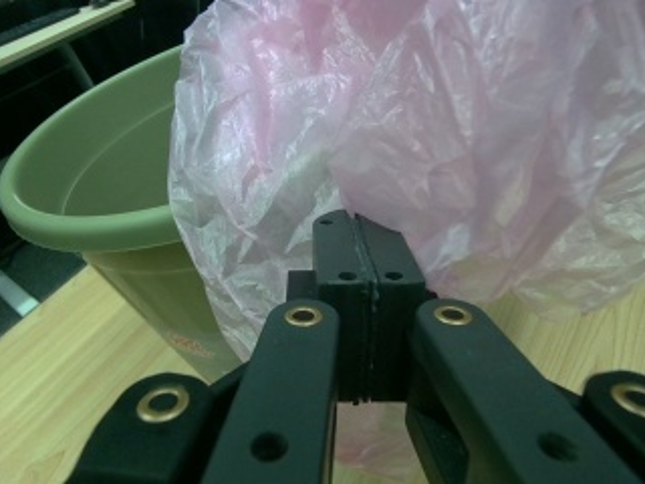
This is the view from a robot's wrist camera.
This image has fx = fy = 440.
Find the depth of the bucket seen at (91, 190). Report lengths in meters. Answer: 0.249 meters.
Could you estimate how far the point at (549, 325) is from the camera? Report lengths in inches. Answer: 11.6 inches from the camera.
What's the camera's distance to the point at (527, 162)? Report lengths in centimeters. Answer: About 10.5 centimeters from the camera.
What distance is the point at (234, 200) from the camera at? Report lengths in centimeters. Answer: It's about 11.2 centimeters away.
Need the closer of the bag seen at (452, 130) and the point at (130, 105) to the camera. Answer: The bag seen at (452, 130) is nearer the lens.
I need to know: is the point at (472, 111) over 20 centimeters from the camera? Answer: no
